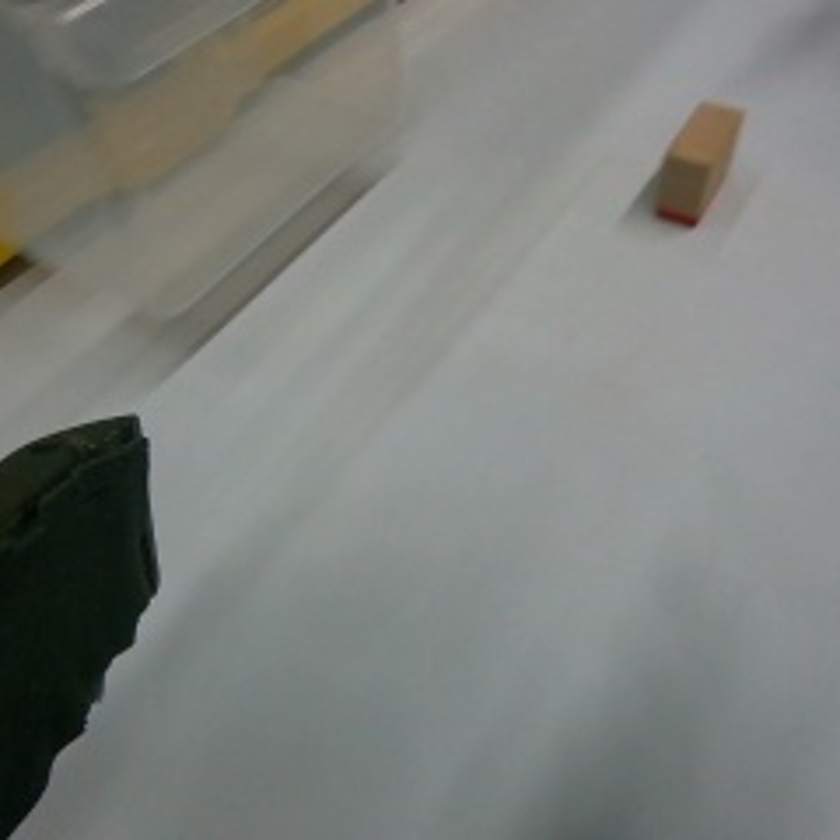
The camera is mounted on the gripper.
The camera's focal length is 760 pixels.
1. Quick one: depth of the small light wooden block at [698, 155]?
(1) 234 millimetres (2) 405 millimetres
1
